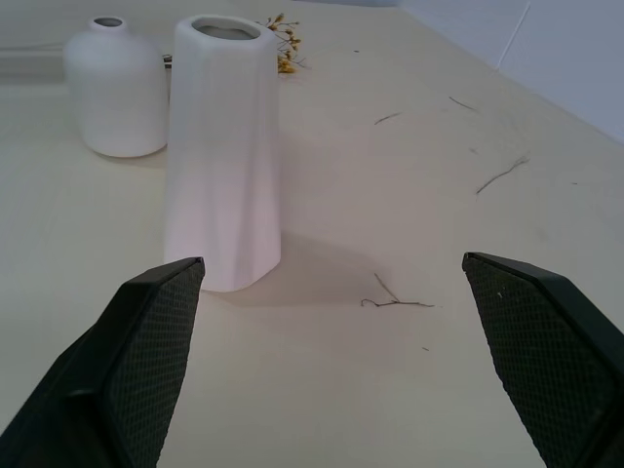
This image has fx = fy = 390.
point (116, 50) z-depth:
27cm
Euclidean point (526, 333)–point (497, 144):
48cm
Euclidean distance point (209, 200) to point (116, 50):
16cm
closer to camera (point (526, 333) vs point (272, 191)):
point (526, 333)
